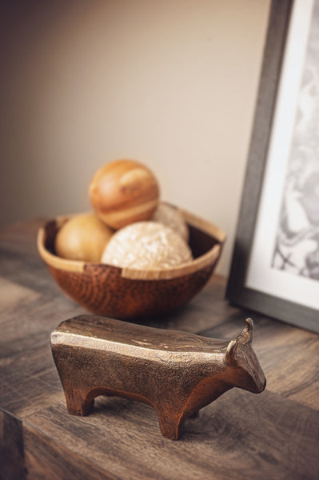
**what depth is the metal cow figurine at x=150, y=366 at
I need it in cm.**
about 67.7 cm

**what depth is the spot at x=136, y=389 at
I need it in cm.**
about 68.8 cm

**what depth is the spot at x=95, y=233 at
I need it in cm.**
about 93.3 cm

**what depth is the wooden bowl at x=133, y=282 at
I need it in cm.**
about 82.8 cm

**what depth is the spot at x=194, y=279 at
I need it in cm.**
about 86.8 cm

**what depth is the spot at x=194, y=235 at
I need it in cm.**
about 100.2 cm

